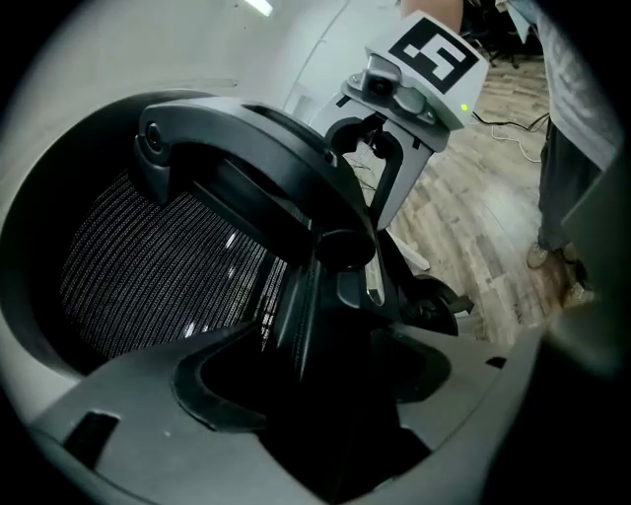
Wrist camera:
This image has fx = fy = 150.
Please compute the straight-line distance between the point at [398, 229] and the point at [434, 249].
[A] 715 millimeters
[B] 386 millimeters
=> [A] 715 millimeters
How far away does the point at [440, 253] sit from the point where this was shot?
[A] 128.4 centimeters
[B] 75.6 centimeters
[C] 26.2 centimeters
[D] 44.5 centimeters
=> [A] 128.4 centimeters
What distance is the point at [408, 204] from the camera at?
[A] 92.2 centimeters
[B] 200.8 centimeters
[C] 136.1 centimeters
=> [B] 200.8 centimeters
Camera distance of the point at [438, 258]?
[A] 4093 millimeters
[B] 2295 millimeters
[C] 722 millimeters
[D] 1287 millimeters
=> [D] 1287 millimeters
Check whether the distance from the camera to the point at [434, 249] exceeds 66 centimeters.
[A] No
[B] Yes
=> [B] Yes
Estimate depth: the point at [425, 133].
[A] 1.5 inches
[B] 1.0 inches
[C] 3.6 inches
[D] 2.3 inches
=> [C] 3.6 inches
